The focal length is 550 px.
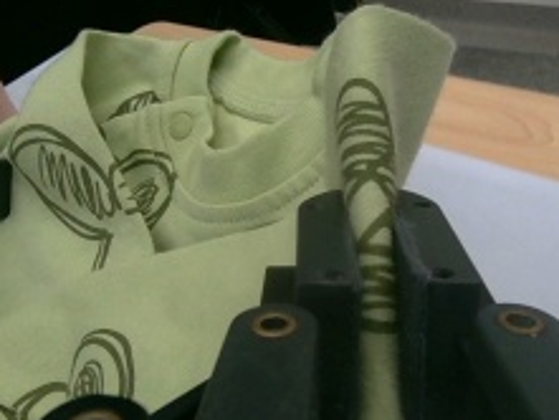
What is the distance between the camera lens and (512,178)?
28.2 centimetres

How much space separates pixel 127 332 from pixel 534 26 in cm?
170.8

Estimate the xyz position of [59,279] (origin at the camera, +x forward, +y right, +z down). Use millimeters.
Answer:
(170, -66, 21)

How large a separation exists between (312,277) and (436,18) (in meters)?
1.837

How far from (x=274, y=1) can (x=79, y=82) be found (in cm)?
135.4

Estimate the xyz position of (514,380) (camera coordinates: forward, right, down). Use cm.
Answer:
(5.8, 2.6, 1.9)

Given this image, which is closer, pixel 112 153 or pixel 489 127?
pixel 112 153

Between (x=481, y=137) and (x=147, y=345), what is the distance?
28.0 centimetres

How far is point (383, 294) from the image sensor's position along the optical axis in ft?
0.292

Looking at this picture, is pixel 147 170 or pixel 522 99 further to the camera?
pixel 522 99

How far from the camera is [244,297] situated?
115 millimetres

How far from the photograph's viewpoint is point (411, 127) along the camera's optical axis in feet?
0.395

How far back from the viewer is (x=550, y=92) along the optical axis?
4.459 feet

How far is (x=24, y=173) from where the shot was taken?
0.187 meters

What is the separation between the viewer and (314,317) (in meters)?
0.077

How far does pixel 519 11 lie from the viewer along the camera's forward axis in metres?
1.543

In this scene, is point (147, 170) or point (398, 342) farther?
point (147, 170)
